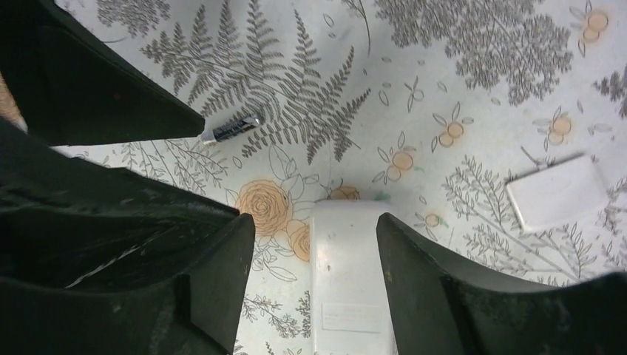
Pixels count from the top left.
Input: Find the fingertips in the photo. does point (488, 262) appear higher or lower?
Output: In the photo, point (488, 262) appears lower than the fingertips.
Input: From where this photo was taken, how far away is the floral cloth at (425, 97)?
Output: Estimated at 0.198 metres.
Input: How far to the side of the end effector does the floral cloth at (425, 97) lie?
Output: Approximately 0.068 metres right.
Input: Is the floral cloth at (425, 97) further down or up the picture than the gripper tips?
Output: In the picture, the floral cloth at (425, 97) appears further up.
